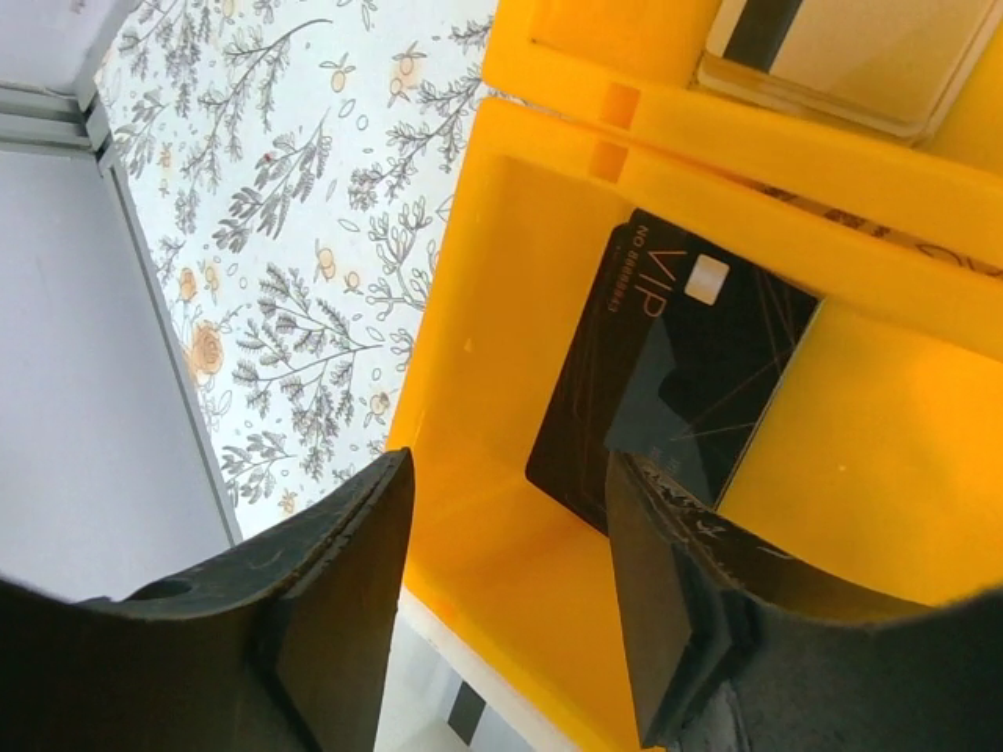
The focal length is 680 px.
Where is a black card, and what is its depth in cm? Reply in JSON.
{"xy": [693, 320], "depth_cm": 18.8}
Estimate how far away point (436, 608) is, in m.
0.17
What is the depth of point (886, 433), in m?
0.17
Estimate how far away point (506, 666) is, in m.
0.16
